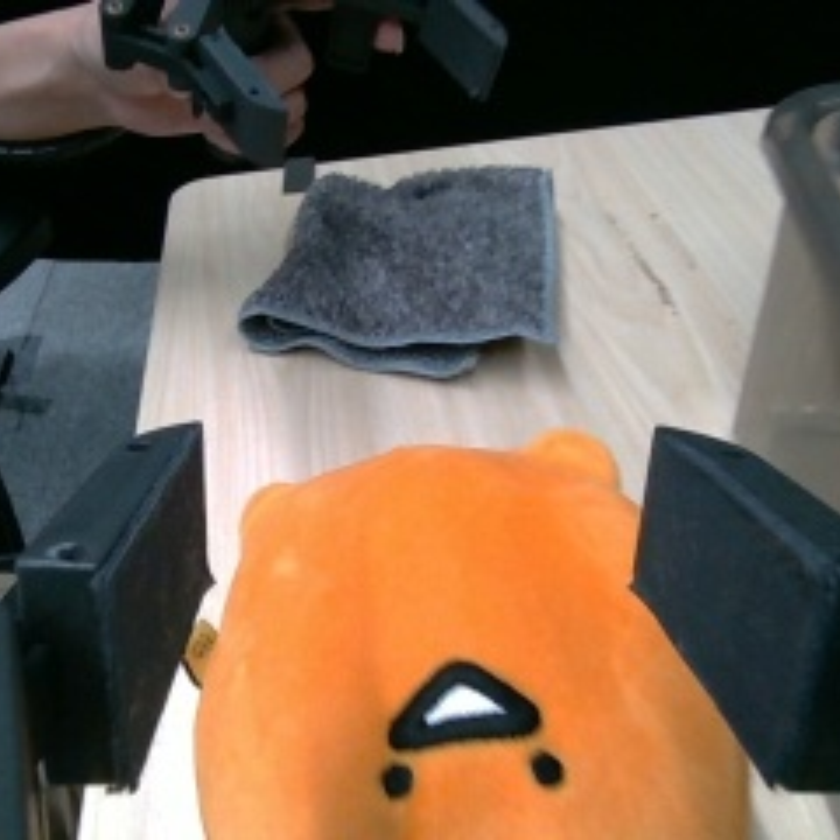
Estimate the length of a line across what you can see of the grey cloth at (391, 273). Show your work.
Actual span ~ 13.9 cm
Edges: (274, 273), (554, 273)
Span in pixels = 554 - 274 = 280 px
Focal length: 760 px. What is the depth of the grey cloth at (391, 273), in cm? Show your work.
Depth = focal length * actual span / span in pixels = 760 * 13.9 / 280 = 37.7 cm
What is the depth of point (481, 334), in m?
0.34
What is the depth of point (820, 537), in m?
0.07
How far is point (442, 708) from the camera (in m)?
0.14
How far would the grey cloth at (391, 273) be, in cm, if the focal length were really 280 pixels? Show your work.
Depth = focal length * actual span / span in pixels = 280 * 13.9 / 280 = 13.9 cm
